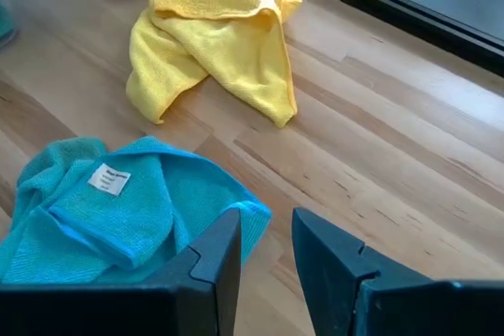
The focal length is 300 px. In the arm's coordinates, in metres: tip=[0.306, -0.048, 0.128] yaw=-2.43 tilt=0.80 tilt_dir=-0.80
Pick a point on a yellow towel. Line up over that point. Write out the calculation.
Yellow towel: at (197, 37)
Spot straight below the gripper: (266, 268)
Error right in the picture ~ -0.065 m
Error up in the picture ~ 0.225 m
Picture right, in the arm's axes = (cos(yaw), sin(yaw)) = (cos(-2.43), sin(-2.43)) = (-0.757, -0.653)
Picture up, in the arm's axes = (-sin(yaw), cos(yaw)) = (0.653, -0.757)
Move = error right * picture right + error up * picture up = -0.065 * (-0.757, -0.653) + 0.225 * (0.653, -0.757) = (0.196, -0.128) m
Goal = tip + move = (0.306, -0.048) + (0.196, -0.128) = (0.502, -0.176) m
Length of the move = sqrt(0.196**2 + (-0.128)**2) = 0.234 m
Lined up already (within 0.02 m)? 0.234 >= 0.02, so no
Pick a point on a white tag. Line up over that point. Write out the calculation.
White tag: at (108, 180)
Spot straight below the gripper: (266, 268)
Error right in the picture ~ -0.127 m
Error up in the picture ~ 0.066 m
Picture right, in the arm's axes = (cos(yaw), sin(yaw)) = (cos(-2.43), sin(-2.43)) = (-0.757, -0.653)
Picture up, in the arm's axes = (-sin(yaw), cos(yaw)) = (0.653, -0.757)
Move = error right * picture right + error up * picture up = -0.127 * (-0.757, -0.653) + 0.066 * (0.653, -0.757) = (0.139, 0.033) m
Goal = tip + move = (0.306, -0.048) + (0.139, 0.033) = (0.445, -0.015) m
Length of the move = sqrt(0.139**2 + 0.033**2) = 0.143 m
Lined up already (within 0.02 m)? 0.143 >= 0.02, so no
